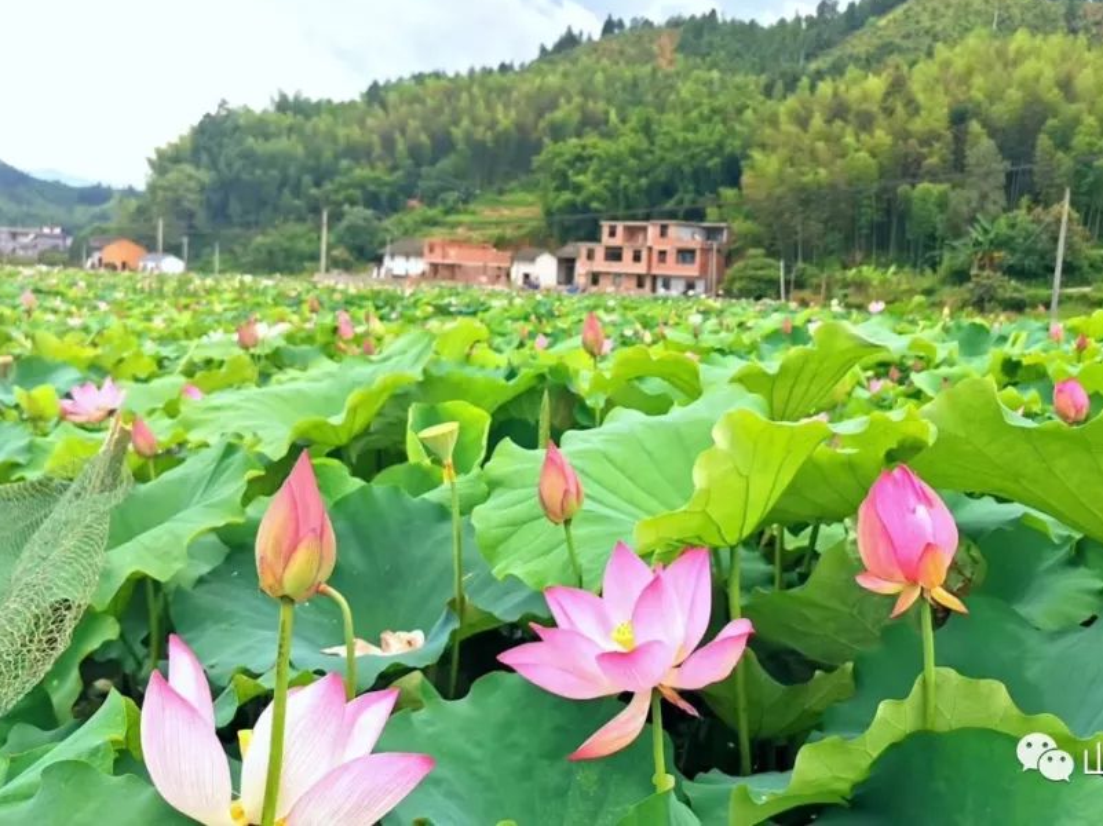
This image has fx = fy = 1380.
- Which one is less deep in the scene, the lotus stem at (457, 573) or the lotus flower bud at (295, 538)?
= lotus flower bud
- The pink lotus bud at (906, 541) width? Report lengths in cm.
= 8.5
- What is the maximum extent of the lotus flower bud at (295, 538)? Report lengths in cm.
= 11.0
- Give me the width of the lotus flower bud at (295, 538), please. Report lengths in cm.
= 6.0
